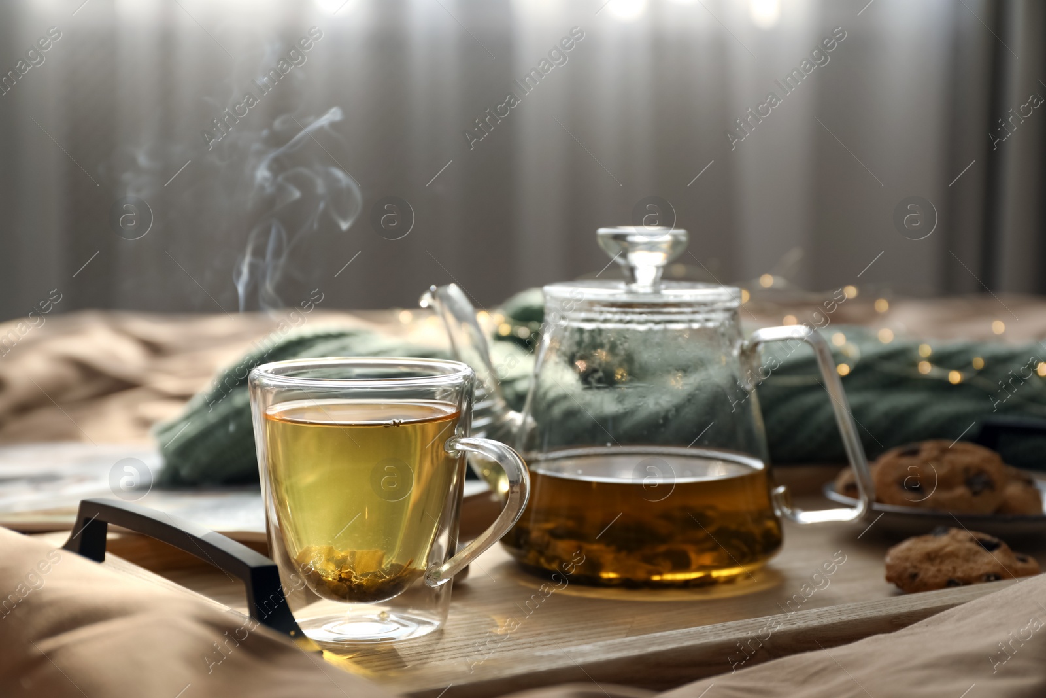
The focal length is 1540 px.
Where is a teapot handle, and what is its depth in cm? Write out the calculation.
Location: (840, 418)
Endpoints: (798, 324), (844, 519)
Span in pixels = √((844 − 798)² + (519 − 324)²) = 200 px
Real span ≈ 8.7 cm
Depth = focal length × real span / span in pixels = 1540 × 8.7 / 200 = 67.0 cm
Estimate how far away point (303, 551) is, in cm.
59.1
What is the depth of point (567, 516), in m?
0.651
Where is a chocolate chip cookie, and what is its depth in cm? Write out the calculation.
Location: (953, 561)
Endpoints: (886, 563), (1033, 558)
Span in pixels = √((1033 − 886)² + (563 − 558)²) = 147 px
Real span ≈ 6.3 cm
Depth = focal length × real span / span in pixels = 1540 × 6.3 / 147 = 66.0 cm
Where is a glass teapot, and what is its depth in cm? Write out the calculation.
Location: (644, 424)
Endpoints: (456, 286), (763, 562)
Span in pixels = √((763 − 456)² + (562 − 286)²) = 413 px
Real span ≈ 17.9 cm
Depth = focal length × real span / span in pixels = 1540 × 17.9 / 413 = 66.7 cm
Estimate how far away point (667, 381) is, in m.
0.665
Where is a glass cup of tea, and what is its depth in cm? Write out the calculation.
Location: (371, 491)
Endpoints: (362, 357), (383, 640)
Span in pixels = √((383 − 362)² + (640 − 357)²) = 284 px
Real span ≈ 10.8 cm
Depth = focal length × real span / span in pixels = 1540 × 10.8 / 284 = 58.6 cm
